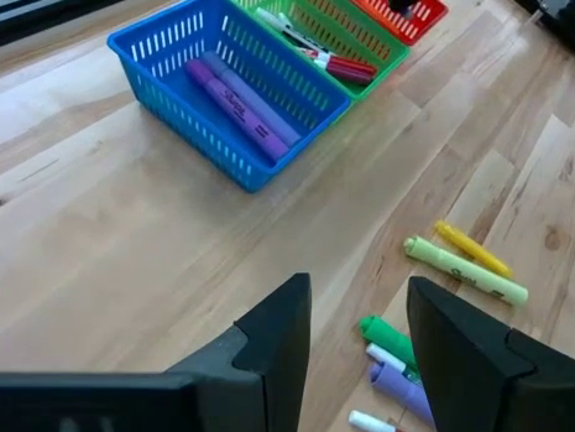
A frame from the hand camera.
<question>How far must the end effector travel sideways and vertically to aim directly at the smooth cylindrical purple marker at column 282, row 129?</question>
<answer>left 2.1 inches, up 0.6 inches</answer>
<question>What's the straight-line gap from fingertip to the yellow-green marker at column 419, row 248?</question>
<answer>9.7 inches</answer>
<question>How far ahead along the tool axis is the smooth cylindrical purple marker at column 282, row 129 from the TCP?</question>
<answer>10.0 inches</answer>
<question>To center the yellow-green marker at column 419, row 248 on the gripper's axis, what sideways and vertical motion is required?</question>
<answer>right 2.6 inches, down 3.2 inches</answer>
